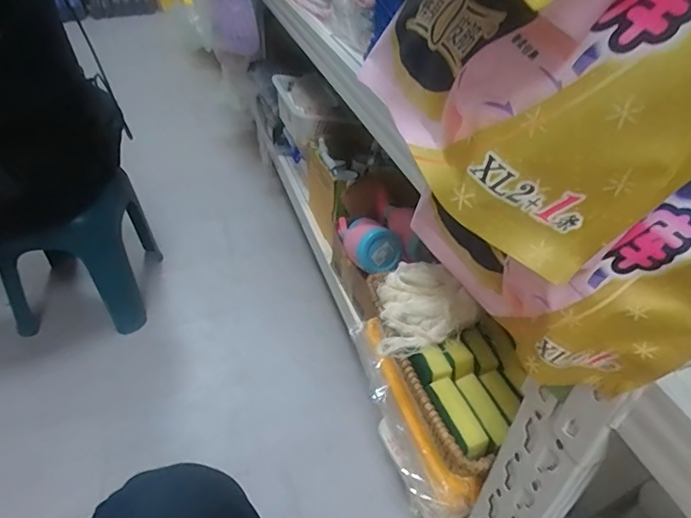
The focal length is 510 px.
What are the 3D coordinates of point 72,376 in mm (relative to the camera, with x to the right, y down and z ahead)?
(-566, 245, 1018)

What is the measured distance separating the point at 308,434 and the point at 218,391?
210 millimetres

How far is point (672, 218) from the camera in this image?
0.245 meters

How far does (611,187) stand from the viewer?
8.16 inches

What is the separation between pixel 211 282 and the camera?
4.259 ft

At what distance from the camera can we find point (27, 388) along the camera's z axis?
1.004 meters

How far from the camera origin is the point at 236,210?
154.1cm

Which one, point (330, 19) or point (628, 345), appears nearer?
point (628, 345)

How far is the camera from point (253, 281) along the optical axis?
1322 millimetres

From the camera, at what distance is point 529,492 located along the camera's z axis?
0.508 meters

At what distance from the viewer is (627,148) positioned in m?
0.197

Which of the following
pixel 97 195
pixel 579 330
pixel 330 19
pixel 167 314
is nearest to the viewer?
pixel 579 330

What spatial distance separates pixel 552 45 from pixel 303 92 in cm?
114.6

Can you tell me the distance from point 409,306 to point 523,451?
27.3cm

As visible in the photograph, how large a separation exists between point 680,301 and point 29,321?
1266 mm

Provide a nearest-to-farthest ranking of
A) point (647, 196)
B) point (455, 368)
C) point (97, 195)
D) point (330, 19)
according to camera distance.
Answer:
point (647, 196), point (455, 368), point (330, 19), point (97, 195)

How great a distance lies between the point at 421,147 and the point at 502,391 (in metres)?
0.501

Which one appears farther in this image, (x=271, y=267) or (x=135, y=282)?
(x=271, y=267)

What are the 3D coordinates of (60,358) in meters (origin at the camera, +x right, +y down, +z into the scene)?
(-0.616, 0.216, 1.060)

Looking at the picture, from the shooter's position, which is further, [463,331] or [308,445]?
[308,445]

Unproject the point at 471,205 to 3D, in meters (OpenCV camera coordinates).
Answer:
(0.053, -0.023, 0.224)

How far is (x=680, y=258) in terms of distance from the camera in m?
0.244

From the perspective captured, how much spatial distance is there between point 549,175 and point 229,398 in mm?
957
